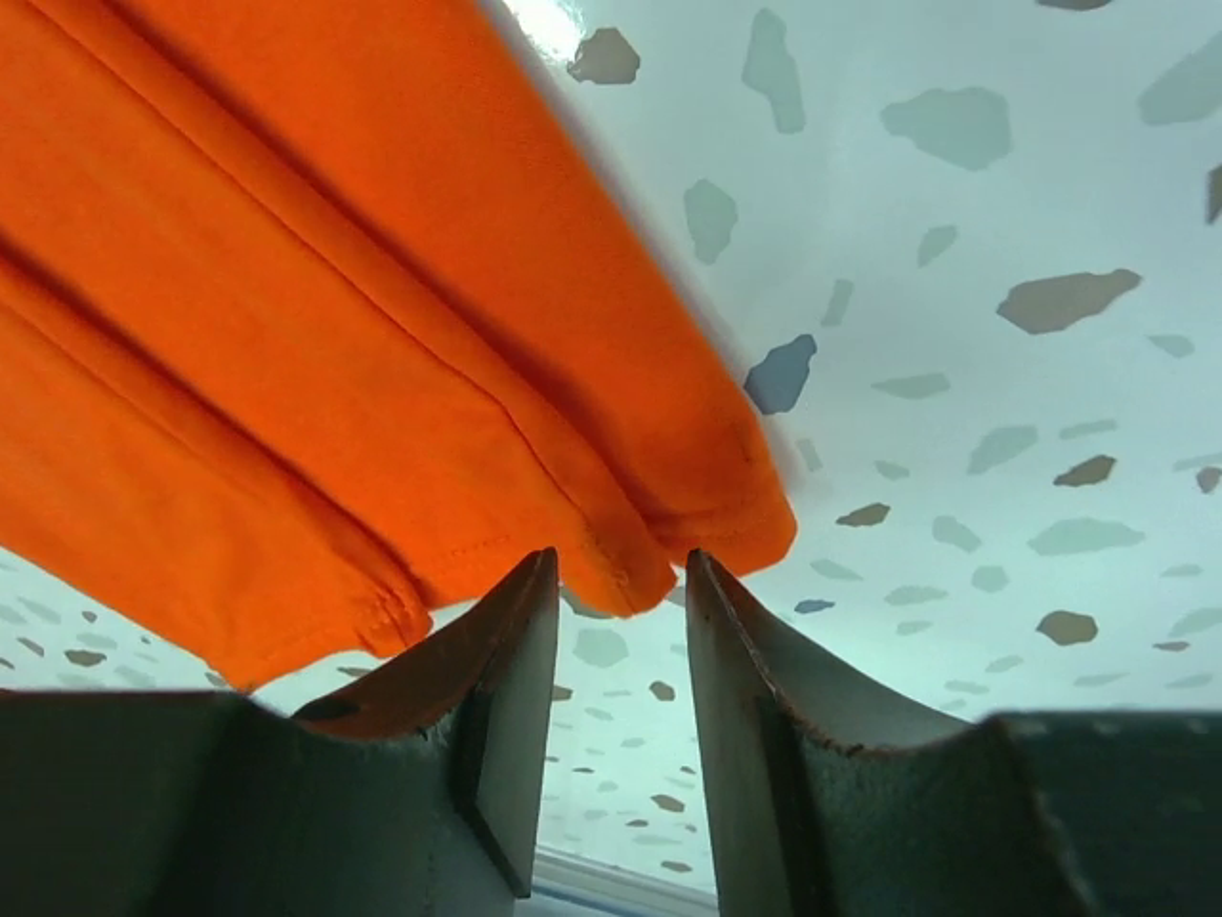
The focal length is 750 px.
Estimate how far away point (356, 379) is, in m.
0.159
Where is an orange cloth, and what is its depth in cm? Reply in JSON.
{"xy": [333, 228], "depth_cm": 13.3}
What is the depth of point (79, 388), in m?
0.174
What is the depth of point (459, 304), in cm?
14.7
